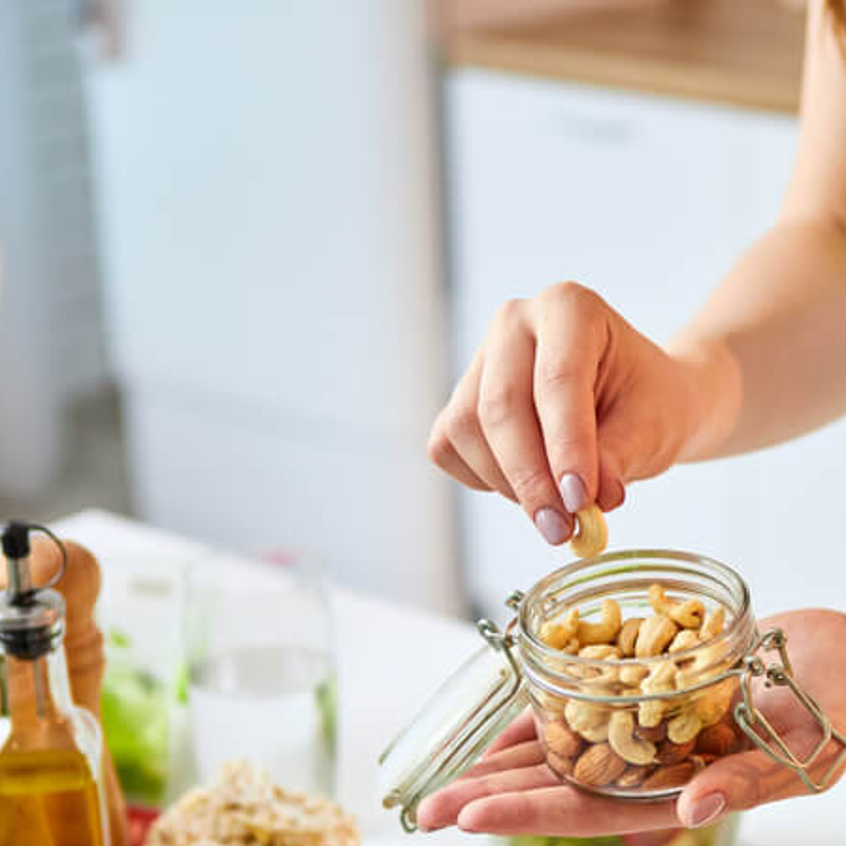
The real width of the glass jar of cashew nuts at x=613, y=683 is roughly 3.3 inches.
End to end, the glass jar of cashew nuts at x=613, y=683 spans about 5.7 inches.
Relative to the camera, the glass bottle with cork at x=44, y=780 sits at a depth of 45.0 inches.
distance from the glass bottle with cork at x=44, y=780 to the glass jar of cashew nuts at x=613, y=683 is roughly 9.8 inches
